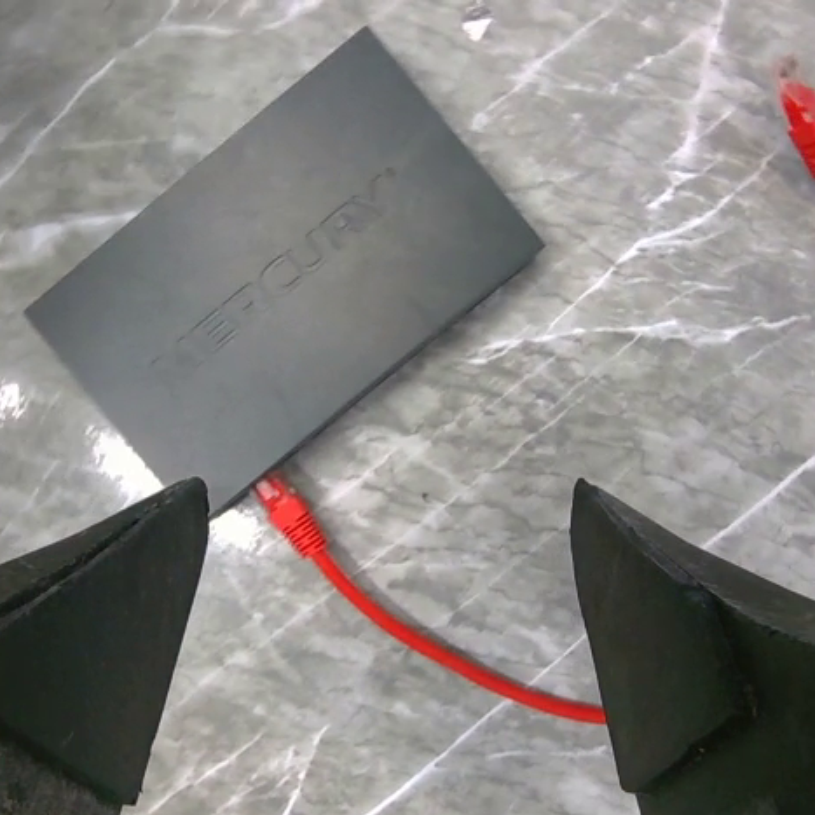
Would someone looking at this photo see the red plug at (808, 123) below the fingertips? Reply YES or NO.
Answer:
NO
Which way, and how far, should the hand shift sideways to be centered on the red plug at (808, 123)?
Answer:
141 mm right
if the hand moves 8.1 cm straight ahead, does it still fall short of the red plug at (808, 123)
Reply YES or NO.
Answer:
YES
